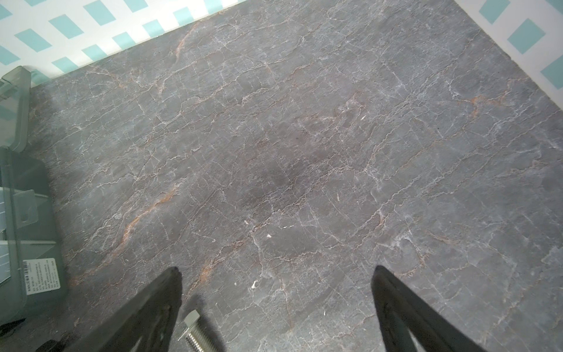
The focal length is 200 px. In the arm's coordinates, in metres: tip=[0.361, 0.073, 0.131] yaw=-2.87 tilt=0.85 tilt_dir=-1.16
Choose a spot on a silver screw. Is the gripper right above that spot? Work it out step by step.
Silver screw: at (196, 338)
Where the gripper would land: (293, 264)
Gap right in the picture: about -0.091 m
Gap up in the picture: about -0.058 m
Picture right, in the arm's axes = (cos(yaw), sin(yaw)) = (cos(-2.87), sin(-2.87)) = (-0.963, -0.268)
Picture up, in the arm's axes = (-sin(yaw), cos(yaw)) = (0.268, -0.963)
Move = gap right * picture right + gap up * picture up = -0.091 * (-0.963, -0.268) + (-0.058) * (0.268, -0.963) = (0.072, 0.080) m
Goal = tip + move = (0.361, 0.073) + (0.072, 0.080) = (0.433, 0.153) m
Distance to move = sqrt(0.072^2 + 0.080^2) = 0.108 m
Lined up (within 0.02 m)? 0.108 >= 0.02, so no
